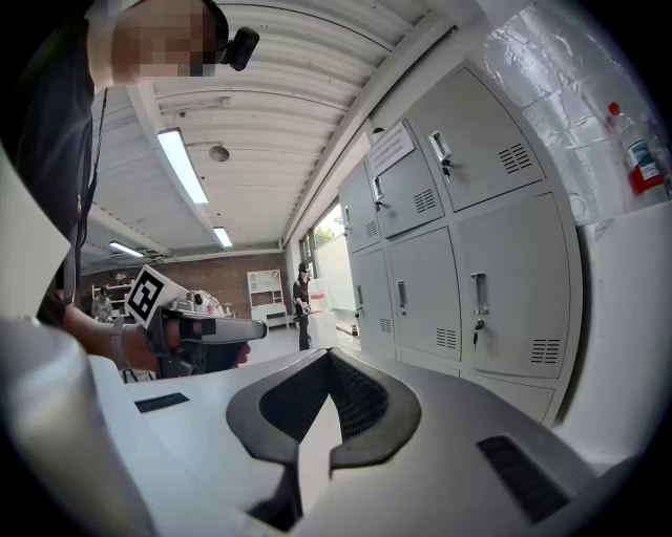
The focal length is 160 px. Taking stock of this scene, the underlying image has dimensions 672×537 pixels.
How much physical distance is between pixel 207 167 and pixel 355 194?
2070mm

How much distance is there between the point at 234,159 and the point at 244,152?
0.175 m

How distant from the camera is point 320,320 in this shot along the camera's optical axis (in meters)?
2.045

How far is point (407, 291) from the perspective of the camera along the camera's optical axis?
566 mm

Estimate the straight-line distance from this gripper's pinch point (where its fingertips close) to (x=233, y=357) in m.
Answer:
0.141

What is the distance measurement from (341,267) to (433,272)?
7.616ft

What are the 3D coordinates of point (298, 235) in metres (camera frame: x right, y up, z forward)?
(-0.934, 0.896, 4.138)

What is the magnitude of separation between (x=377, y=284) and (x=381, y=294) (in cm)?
4.9

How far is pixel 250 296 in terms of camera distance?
4.336 metres

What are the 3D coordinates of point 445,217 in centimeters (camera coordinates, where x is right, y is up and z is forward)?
(33.5, 15.4, 40.5)

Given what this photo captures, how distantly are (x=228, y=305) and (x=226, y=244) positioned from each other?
1923 mm

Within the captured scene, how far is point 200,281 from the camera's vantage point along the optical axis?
3.974 meters

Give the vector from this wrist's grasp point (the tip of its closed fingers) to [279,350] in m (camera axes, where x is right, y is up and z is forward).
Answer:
(-1.065, -1.583, 2.767)

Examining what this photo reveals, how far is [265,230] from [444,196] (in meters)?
4.220

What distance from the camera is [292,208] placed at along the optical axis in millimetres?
3110

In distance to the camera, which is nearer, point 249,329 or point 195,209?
point 249,329

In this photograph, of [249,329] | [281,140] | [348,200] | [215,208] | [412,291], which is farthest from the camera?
[215,208]

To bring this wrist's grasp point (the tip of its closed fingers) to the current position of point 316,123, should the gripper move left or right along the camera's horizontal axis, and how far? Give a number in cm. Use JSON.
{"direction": "left", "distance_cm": 17.4}

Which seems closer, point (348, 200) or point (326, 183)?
point (348, 200)

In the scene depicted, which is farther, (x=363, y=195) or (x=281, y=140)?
(x=281, y=140)

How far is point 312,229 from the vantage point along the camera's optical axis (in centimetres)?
370.5

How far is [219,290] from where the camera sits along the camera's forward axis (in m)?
4.171

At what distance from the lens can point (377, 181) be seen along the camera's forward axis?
62.5cm

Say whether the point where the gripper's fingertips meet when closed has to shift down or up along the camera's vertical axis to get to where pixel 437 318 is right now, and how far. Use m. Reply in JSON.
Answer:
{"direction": "down", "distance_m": 0.110}

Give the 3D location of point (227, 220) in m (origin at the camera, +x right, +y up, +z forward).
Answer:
(-2.309, 1.049, 2.999)

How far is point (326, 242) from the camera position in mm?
3193

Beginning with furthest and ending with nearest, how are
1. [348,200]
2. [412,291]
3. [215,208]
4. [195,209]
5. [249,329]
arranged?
[215,208] > [195,209] > [348,200] > [412,291] > [249,329]
